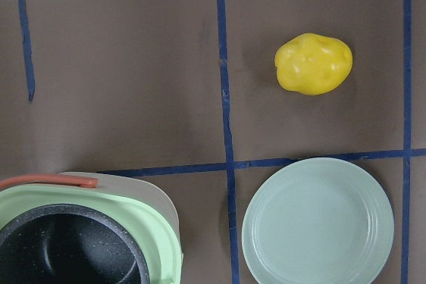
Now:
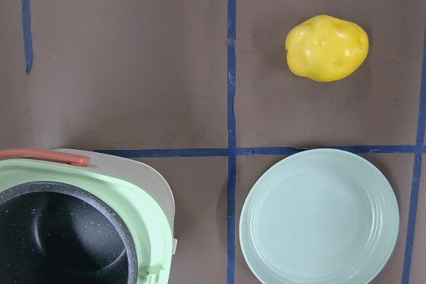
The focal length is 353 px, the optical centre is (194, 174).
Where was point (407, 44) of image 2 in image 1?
[388, 55]
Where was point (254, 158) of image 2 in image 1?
[251, 171]
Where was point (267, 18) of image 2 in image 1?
[256, 38]
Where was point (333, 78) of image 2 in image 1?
[322, 91]
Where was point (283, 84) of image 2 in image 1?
[275, 99]
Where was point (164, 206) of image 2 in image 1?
[170, 221]
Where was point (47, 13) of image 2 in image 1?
[47, 43]
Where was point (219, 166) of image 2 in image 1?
[218, 180]
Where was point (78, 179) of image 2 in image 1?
[89, 200]
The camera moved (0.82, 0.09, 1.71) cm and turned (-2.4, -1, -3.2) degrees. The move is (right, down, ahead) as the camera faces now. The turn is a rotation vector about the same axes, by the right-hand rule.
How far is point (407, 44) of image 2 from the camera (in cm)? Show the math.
Same point in image 1: (388, 55)
Lens distortion: small
Corrected for the turn = (388, 55) rotated by (2.4, 1, 3.2) degrees = (406, 49)
Parallax in y = 49 - 44 = 5 px, too small to triangulate
Depth by eye ≈ 42.4 cm
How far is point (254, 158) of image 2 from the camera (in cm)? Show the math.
Same point in image 1: (251, 171)
Lens distortion: small
Corrected for the turn = (251, 171) rotated by (2.4, 1, 3.2) degrees = (258, 160)
Parallax in x = 258 - 254 = 4 px, too small to triangulate
Depth by eye ≈ 44.8 cm
